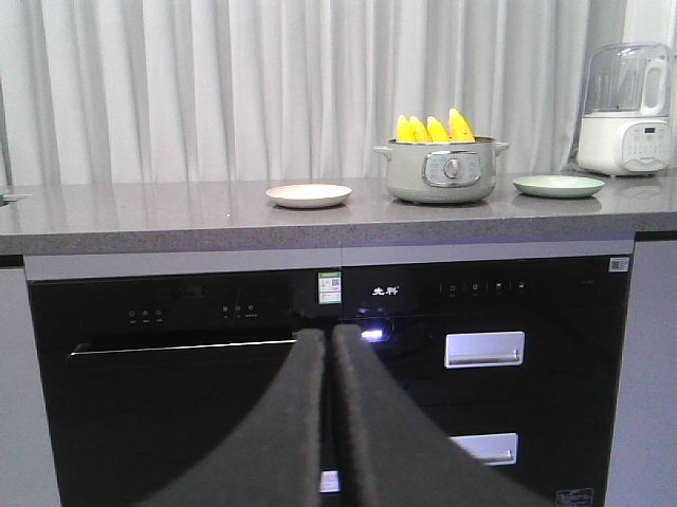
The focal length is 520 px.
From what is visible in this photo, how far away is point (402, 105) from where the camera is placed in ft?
5.113

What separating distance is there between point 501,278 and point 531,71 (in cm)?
82.3

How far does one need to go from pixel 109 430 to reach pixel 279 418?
1115mm

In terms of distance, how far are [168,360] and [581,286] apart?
0.830m

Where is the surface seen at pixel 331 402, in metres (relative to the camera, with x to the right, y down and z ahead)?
(0.001, 0.037, 0.113)

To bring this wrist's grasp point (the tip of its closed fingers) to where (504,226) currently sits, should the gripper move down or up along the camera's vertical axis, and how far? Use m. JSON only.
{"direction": "up", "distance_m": 0.040}

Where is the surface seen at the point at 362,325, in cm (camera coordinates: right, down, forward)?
(7.2, 18.9, 104.9)

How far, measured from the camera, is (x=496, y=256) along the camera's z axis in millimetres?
1034

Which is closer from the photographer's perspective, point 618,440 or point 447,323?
point 447,323

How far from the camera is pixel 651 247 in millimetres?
1050

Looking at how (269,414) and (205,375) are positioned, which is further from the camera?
(205,375)

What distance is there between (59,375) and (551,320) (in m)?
0.975

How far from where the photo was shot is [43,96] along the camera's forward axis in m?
1.526

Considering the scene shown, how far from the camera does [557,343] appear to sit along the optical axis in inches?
43.02

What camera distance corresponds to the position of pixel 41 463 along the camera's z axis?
3.449ft

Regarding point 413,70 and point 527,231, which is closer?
point 527,231

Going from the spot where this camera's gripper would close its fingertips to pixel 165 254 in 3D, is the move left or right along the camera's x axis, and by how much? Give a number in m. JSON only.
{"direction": "left", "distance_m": 0.300}

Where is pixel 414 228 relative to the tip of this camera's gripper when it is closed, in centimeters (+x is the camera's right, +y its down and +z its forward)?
(16.7, -3.5, 88.0)

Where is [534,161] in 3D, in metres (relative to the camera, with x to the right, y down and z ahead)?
(0.640, -0.217, 1.621)

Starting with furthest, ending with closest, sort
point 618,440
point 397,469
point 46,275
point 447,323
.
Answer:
point 618,440 > point 447,323 > point 46,275 > point 397,469

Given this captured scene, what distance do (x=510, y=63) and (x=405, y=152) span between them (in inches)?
26.55

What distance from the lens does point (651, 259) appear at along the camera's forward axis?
3.467ft

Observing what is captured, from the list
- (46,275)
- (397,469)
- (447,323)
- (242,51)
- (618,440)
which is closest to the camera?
(397,469)

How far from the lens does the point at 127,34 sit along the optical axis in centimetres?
149.2

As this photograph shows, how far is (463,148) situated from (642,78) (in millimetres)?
745

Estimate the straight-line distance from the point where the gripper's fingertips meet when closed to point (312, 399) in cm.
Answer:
3.4

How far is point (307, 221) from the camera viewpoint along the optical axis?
101.9 cm
